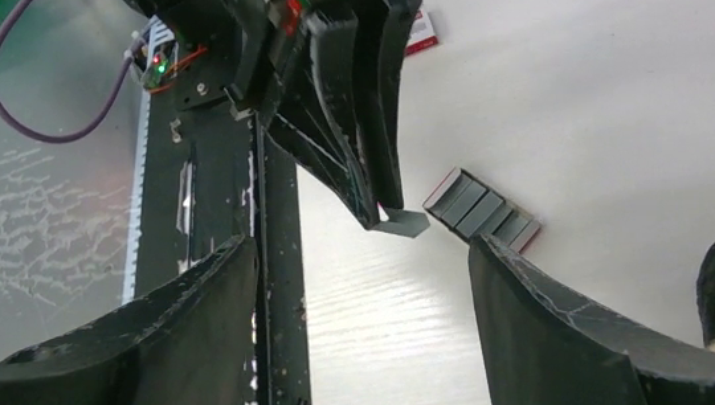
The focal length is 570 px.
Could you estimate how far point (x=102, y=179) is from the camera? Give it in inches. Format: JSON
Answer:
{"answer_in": 22.0}
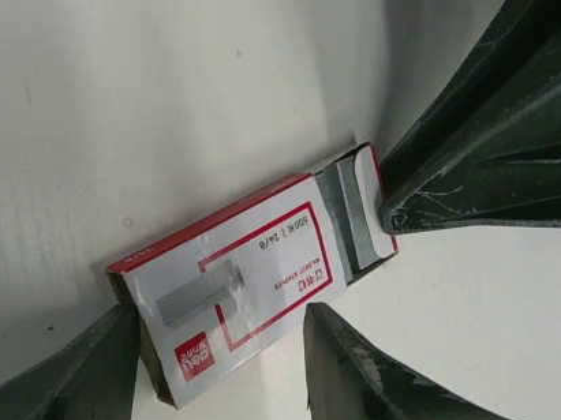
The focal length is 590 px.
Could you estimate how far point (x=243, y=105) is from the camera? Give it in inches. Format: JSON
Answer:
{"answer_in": 6.8}
